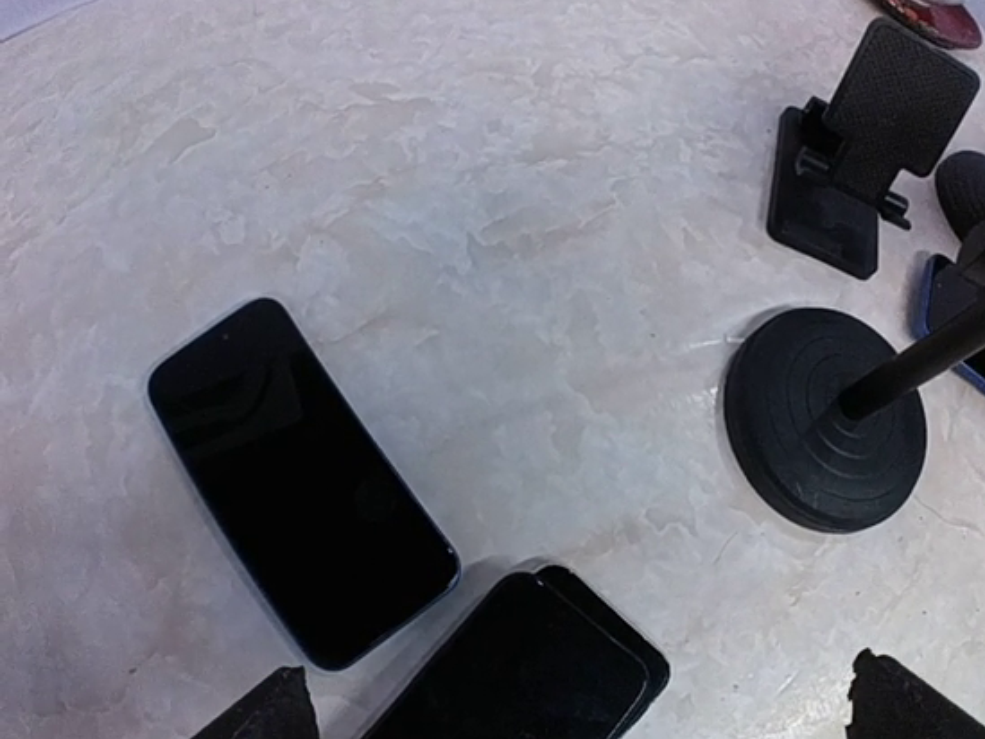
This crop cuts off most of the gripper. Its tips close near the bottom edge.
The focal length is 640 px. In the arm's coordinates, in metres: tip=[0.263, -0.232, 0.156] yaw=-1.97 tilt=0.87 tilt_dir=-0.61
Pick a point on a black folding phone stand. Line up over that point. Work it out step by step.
Black folding phone stand: pixel (903, 99)
Where the gripper would land: (500, 670)
Offset right in the picture ~ 0.184 m
Offset up in the picture ~ 0.245 m
Picture right, in the arm's axes = (cos(yaw), sin(yaw)) = (cos(-1.97), sin(-1.97)) = (-0.389, -0.921)
Picture up, in the arm's axes = (-sin(yaw), cos(yaw)) = (0.921, -0.389)
Move = offset right * picture right + offset up * picture up = 0.184 * (-0.389, -0.921) + 0.245 * (0.921, -0.389) = (0.154, -0.265) m
New position = tip + move = (0.263, -0.232) + (0.154, -0.265) = (0.417, -0.497) m
Distance to move = sqrt(0.154**2 + (-0.265)**2) = 0.306 m
Lined up already (within 0.02 m)? 0.306 >= 0.02, so no
